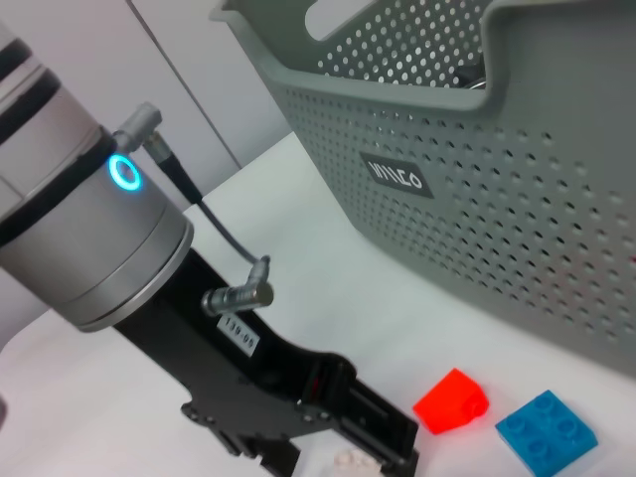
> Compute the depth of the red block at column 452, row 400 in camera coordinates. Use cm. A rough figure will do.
29 centimeters
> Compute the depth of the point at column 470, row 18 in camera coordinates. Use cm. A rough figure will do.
49 centimeters
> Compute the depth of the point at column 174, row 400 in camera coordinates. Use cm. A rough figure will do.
42 centimeters
